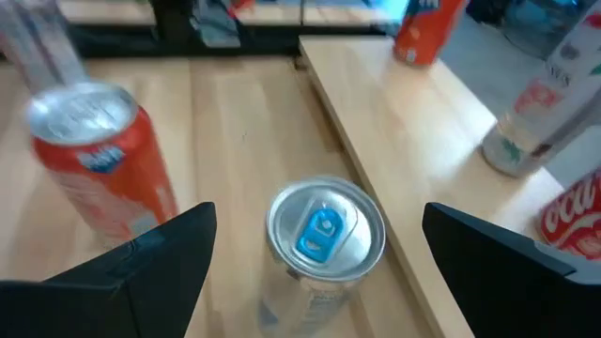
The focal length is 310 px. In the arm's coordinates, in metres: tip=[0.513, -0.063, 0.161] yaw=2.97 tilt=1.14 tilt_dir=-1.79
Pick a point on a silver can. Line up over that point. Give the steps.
Silver can: at (326, 233)
Going straight down, the gripper lands at: (317, 251)
Error right in the image ≈ 0.004 m
Error up in the image ≈ 0.009 m
Image right, in the arm's axes = (cos(yaw), sin(yaw)) = (cos(2.97), sin(2.97)) = (-0.985, 0.171)
Image up, in the arm's axes = (-sin(yaw), cos(yaw)) = (-0.171, -0.985)
Move = error right · image right + error up · image up = 0.004 · (-0.985, 0.171) + 0.009 · (-0.171, -0.985) = (-0.005, -0.008) m
Goal = tip + move = (0.513, -0.063) + (-0.005, -0.008) = (0.508, -0.071) m
Length of the move = √((-0.005)² + (-0.008)²) = 0.009 m
Lined up to begin with (within 0.02 m)? 0.009 < 0.02, so yes
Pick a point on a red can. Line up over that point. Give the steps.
Red can: at (97, 150)
Going straight down, the gripper lands at: (317, 251)
Error right in the image ≈ -0.118 m
Error up in the image ≈ 0.058 m
Image right, in the arm's axes = (cos(yaw), sin(yaw)) = (cos(2.97), sin(2.97)) = (-0.985, 0.171)
Image up, in the arm's axes = (-sin(yaw), cos(yaw)) = (-0.171, -0.985)
Move = error right · image right + error up · image up = -0.118 · (-0.985, 0.171) + 0.058 · (-0.171, -0.985) = (0.106, -0.077) m
Goal = tip + move = (0.513, -0.063) + (0.106, -0.077) = (0.619, -0.140) m
Length of the move = √(0.106² + (-0.077)²) = 0.131 m
Lined up to begin with (within 0.02 m)? 0.131 ≥ 0.02, so no
